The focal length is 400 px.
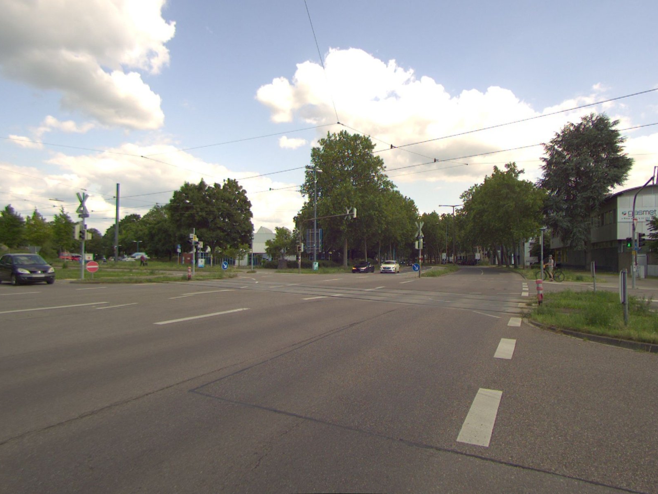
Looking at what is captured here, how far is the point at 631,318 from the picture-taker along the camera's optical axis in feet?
28.1

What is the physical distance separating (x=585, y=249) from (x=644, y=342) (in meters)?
49.5

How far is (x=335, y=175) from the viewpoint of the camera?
5290 cm

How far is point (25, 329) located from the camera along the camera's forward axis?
7627mm

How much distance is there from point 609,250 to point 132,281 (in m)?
51.5

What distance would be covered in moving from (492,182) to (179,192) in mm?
41937

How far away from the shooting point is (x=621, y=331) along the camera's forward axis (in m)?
6.72

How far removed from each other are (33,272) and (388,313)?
20626 mm

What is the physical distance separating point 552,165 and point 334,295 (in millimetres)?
43132

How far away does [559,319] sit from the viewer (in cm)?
795

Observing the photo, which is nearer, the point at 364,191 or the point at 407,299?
the point at 407,299

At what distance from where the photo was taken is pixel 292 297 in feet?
43.9

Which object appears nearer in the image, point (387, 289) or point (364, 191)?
point (387, 289)

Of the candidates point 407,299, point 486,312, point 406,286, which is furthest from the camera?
point 406,286

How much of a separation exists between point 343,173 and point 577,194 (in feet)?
91.2

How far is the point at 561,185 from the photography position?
48555 mm

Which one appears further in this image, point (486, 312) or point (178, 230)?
point (178, 230)

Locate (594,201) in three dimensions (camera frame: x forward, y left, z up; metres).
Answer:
(45.46, -30.38, 5.01)

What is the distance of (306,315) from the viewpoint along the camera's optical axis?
9.55m

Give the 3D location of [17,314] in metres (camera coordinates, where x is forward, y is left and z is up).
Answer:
(9.40, 7.06, -1.47)

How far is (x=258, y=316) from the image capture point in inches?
367

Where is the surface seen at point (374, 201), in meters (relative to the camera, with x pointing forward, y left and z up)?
(50.34, -5.73, 5.42)

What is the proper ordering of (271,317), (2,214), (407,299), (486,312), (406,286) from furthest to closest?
(2,214) → (406,286) → (407,299) → (486,312) → (271,317)
